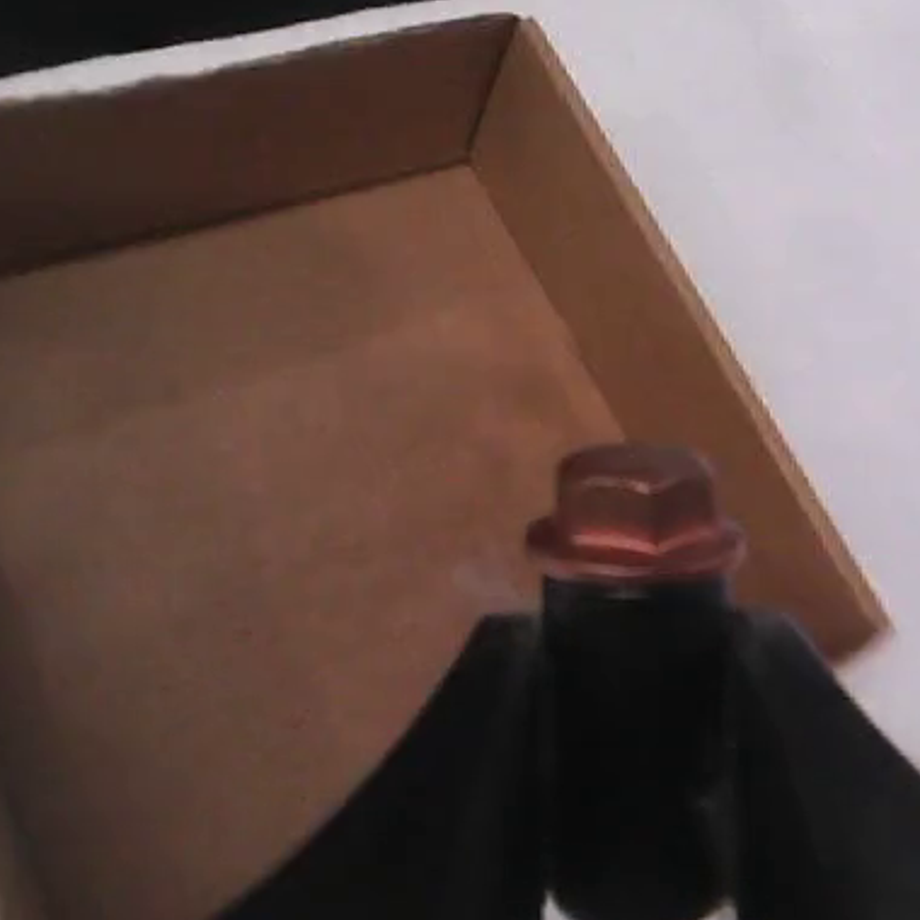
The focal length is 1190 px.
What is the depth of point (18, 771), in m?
0.19
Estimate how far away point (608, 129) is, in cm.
27.6
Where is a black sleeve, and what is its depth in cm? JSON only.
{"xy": [633, 734], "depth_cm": 10.3}
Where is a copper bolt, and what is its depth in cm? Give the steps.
Position in the image: (633, 516)
Edge pixels: (550, 513), (725, 513)
Size in the image = 725 − 550 = 175 px
True size ≈ 1.6 cm
Distance from the camera = focal length × true size / size in the image = 1190 × 1.6 / 175 = 10.9 cm
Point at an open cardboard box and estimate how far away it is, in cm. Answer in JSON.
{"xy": [209, 492], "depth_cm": 21.6}
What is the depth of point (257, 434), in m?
0.22
